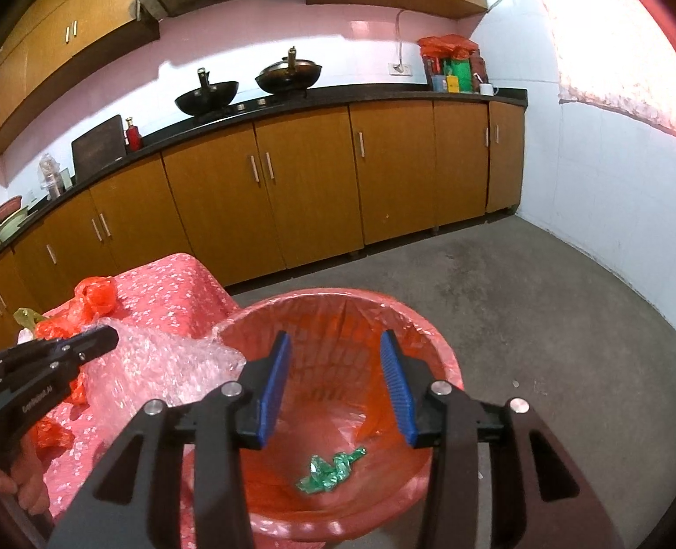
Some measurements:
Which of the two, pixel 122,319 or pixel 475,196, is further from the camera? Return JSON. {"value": "pixel 475,196"}
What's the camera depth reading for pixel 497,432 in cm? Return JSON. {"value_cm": 6.2}
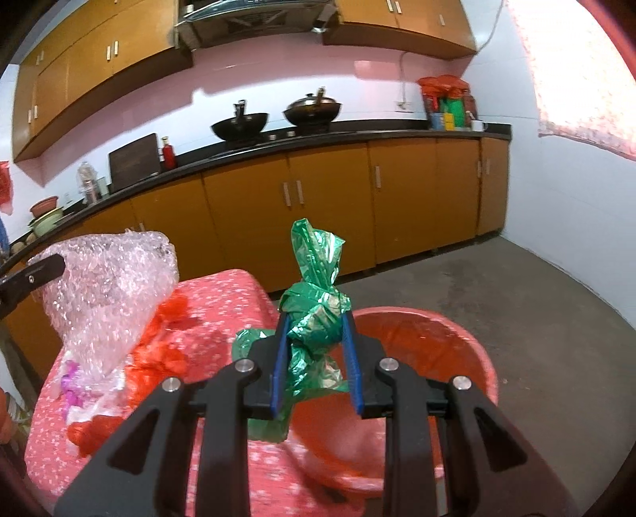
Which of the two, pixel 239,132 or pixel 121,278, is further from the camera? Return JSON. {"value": "pixel 239,132"}
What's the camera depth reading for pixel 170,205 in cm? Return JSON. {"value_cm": 93.0}
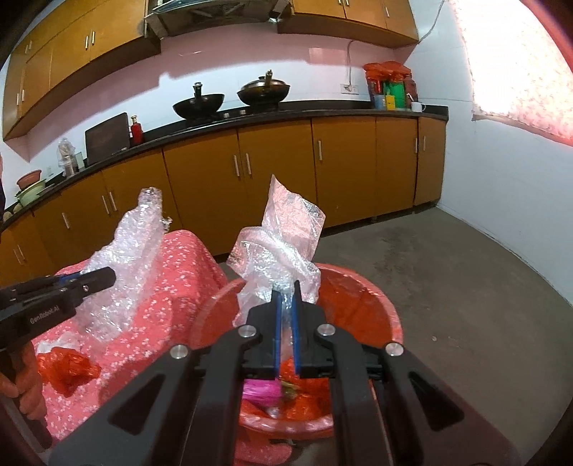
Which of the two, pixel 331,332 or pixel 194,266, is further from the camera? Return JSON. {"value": "pixel 194,266"}
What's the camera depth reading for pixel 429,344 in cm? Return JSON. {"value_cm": 62.8}
